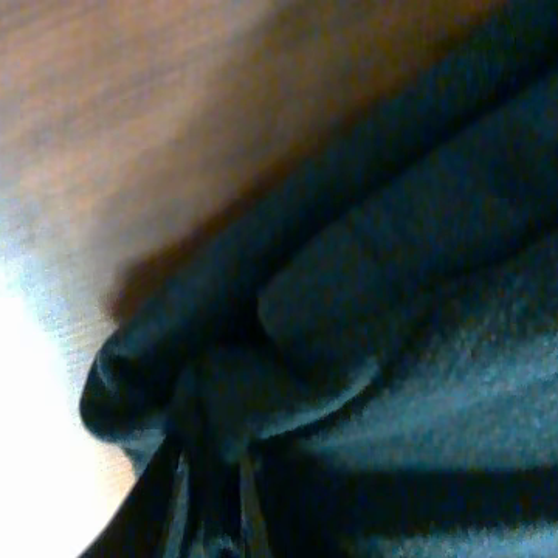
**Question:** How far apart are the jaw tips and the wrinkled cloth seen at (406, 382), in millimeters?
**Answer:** 40

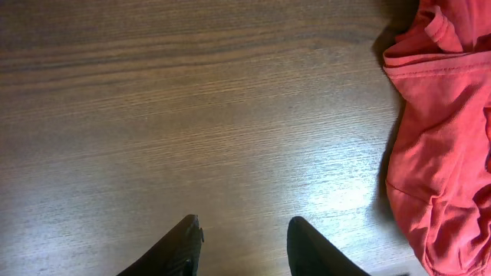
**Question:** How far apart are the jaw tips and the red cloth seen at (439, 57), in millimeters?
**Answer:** 232

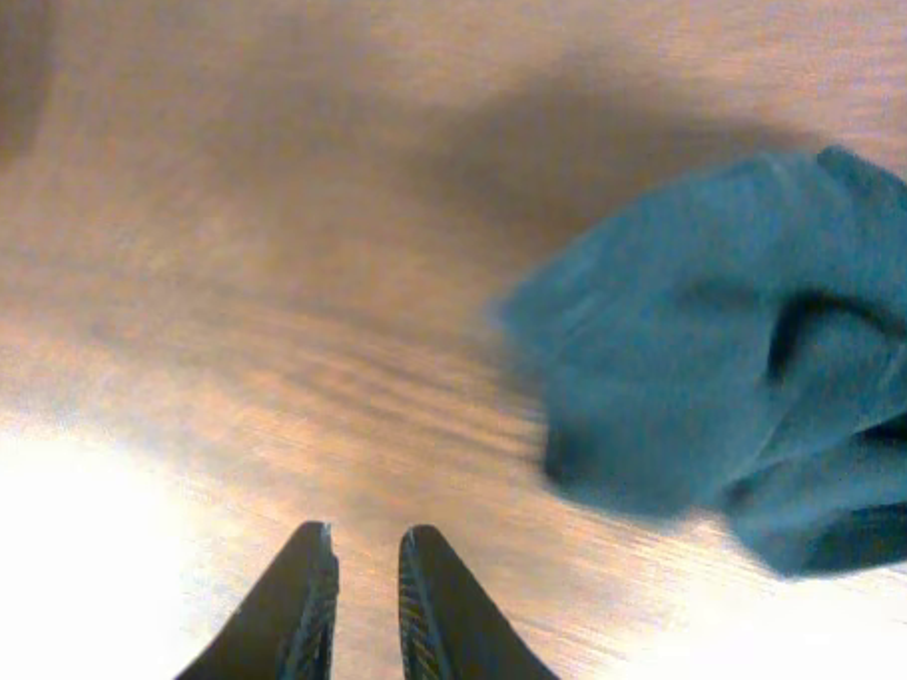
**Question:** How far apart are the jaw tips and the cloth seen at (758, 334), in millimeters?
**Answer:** 258

